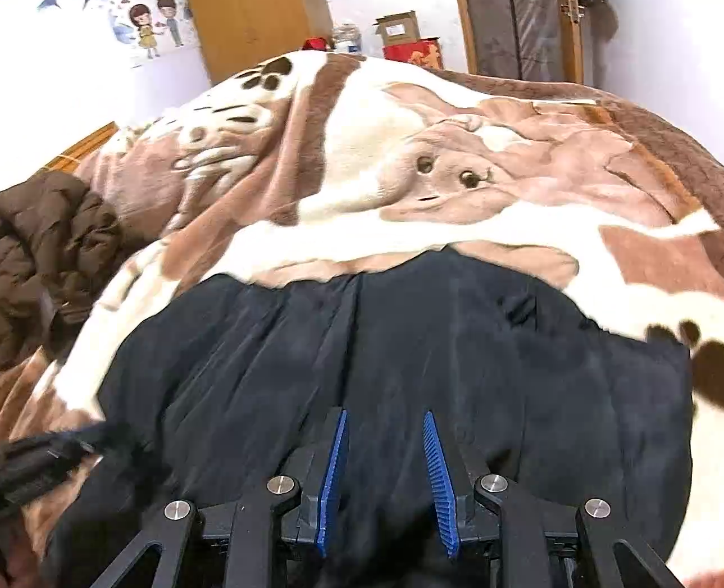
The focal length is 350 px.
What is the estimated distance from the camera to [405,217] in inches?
18.88

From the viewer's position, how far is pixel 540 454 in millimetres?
145

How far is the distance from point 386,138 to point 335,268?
281 mm

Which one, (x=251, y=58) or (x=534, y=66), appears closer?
(x=251, y=58)

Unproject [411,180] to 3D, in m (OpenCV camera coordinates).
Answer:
(0.075, -0.179, 0.519)

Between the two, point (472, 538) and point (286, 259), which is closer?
point (472, 538)

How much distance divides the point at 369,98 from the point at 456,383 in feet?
1.88

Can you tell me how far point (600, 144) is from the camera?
1.666 ft

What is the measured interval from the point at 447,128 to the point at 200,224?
1.517ft

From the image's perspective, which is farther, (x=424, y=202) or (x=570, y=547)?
(x=424, y=202)

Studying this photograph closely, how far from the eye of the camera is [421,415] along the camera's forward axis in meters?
0.17

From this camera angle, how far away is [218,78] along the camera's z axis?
197.8 centimetres

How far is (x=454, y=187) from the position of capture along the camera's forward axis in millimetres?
506

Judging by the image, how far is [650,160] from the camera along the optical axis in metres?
0.41

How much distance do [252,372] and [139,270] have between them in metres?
0.51

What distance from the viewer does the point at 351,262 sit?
1.361ft

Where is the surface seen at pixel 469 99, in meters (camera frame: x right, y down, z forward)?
(0.246, -0.474, 0.704)

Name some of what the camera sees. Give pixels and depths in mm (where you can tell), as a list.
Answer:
- brown coat [43,236]
- bed blanket [498,146]: 546 mm
